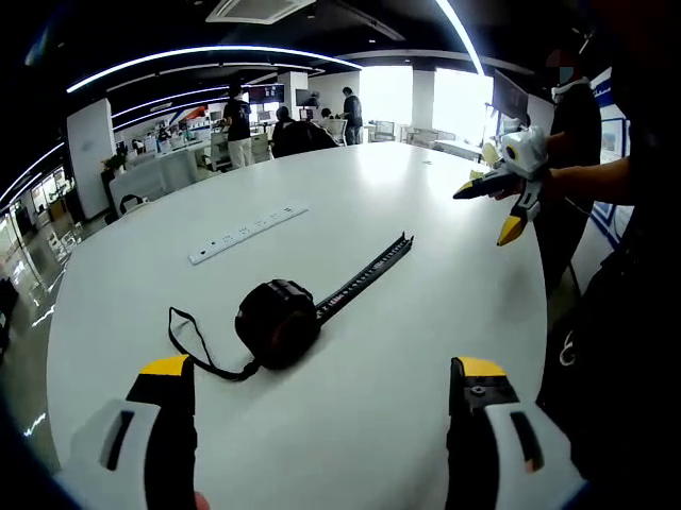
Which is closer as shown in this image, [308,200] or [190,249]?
[190,249]

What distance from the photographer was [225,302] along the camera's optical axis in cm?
29.7

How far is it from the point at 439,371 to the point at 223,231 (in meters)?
0.482

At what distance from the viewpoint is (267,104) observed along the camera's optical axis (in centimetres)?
299.3

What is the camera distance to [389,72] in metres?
4.231

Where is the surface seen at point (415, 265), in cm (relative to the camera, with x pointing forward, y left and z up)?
(36.9, -14.4, -1.6)

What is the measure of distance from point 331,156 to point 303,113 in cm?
331.8

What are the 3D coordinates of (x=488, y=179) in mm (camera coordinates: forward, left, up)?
(293, -264, 130)

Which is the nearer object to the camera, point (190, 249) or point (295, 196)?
point (190, 249)

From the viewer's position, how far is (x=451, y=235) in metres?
0.457

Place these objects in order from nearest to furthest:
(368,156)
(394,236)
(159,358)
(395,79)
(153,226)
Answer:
(159,358) → (394,236) → (153,226) → (368,156) → (395,79)

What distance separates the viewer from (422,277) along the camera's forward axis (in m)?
0.343

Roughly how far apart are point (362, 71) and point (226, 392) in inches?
274.48

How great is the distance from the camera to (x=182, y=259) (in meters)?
0.376

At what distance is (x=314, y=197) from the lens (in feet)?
2.000

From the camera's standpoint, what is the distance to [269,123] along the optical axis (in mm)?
3137

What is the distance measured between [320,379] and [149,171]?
105.7 cm

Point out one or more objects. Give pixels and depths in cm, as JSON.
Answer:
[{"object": "case", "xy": [279, 322], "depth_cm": 19.4}]
